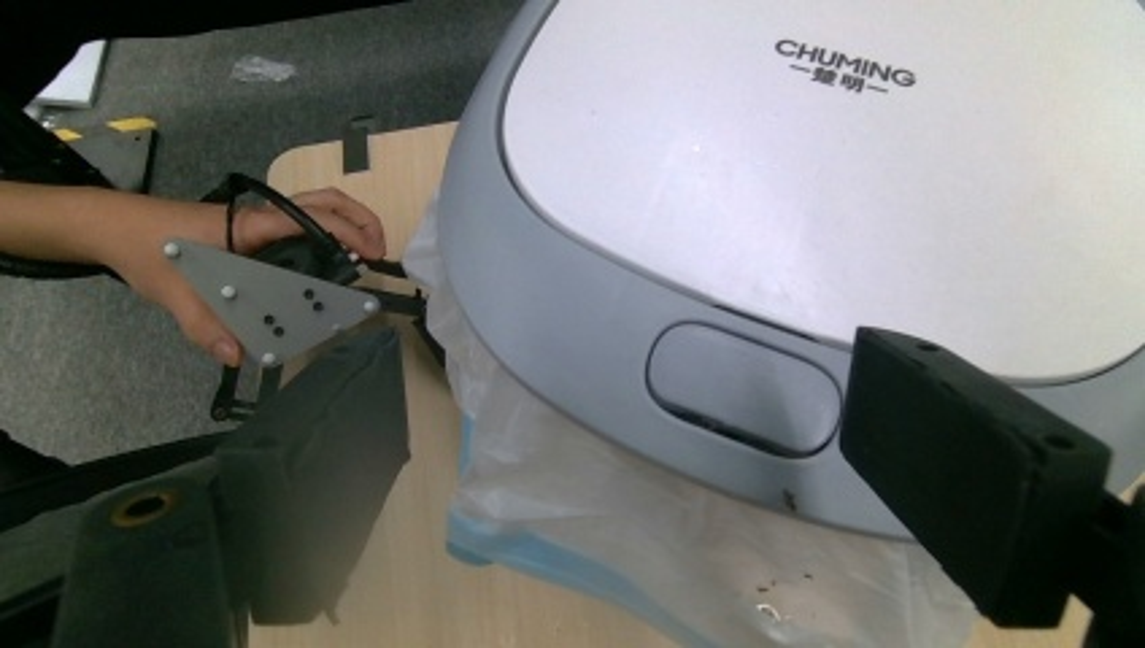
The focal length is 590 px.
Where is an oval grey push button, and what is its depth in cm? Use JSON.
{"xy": [733, 384], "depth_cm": 12.4}
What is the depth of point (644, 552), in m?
0.166
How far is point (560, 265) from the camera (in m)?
0.137
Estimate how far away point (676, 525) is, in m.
0.150
